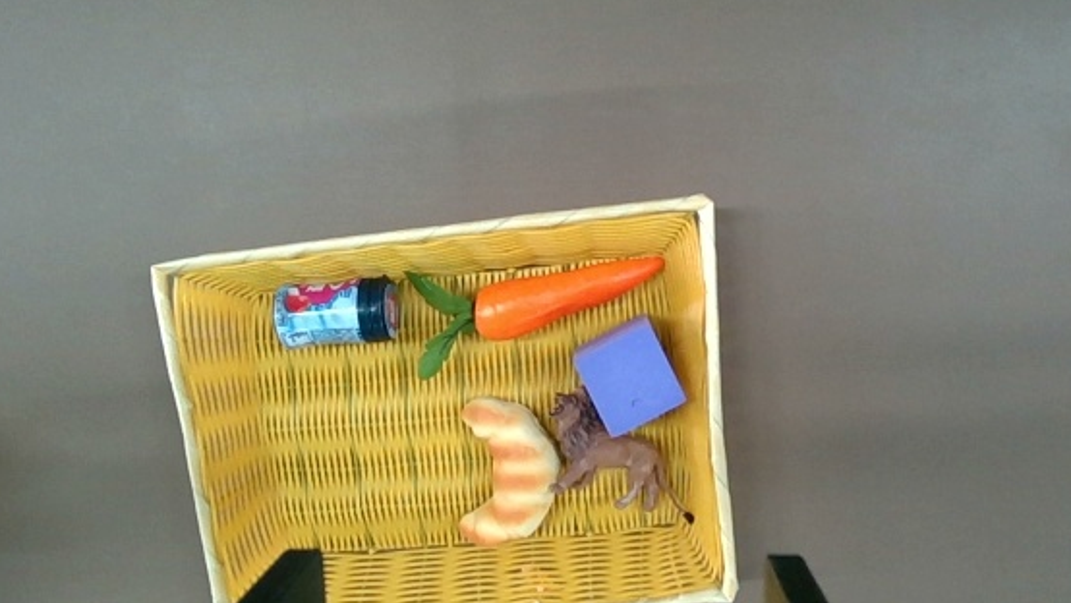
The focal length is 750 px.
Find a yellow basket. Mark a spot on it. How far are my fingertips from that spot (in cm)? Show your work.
Where the fingertips would meet: at (552, 571), depth ≈ 16.4 cm
Yellow basket: at (192, 412), depth ≈ 53.6 cm
Forward = object depth - fingertip depth = 53.6 - 16.4 = 37.2 cm
Right of the fingertips ≈ -28.5 cm
Down from the fingertips ≈ 2.2 cm
Straight-line distance = √(forward² + right² + down²) = √(37.2² + (-28.5)² + 2.2²) = 46.9 cm
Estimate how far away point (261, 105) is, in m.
0.566
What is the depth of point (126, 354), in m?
0.593
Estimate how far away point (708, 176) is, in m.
0.565
